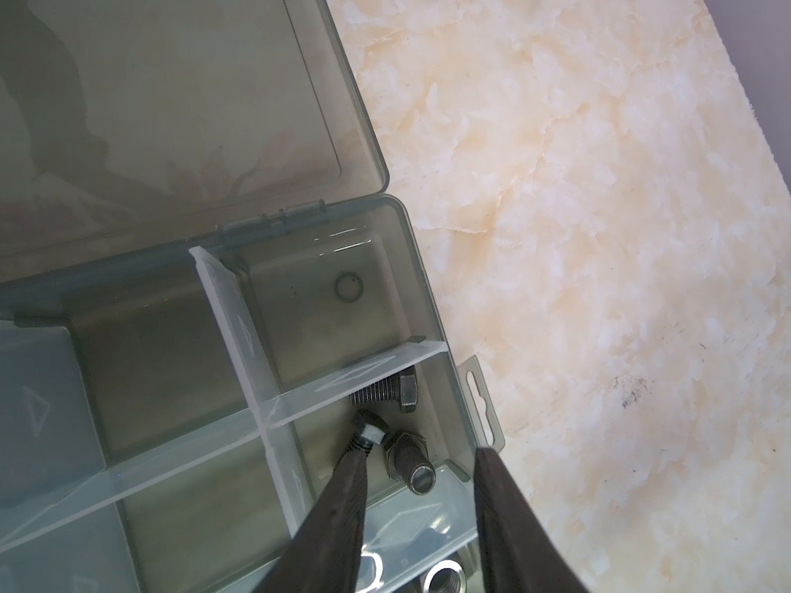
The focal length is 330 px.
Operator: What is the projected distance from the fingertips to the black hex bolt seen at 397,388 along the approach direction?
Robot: approx. 6.3 centimetres
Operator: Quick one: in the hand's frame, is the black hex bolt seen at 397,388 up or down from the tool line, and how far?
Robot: down 2.8 centimetres
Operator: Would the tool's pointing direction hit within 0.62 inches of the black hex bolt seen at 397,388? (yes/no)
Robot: no
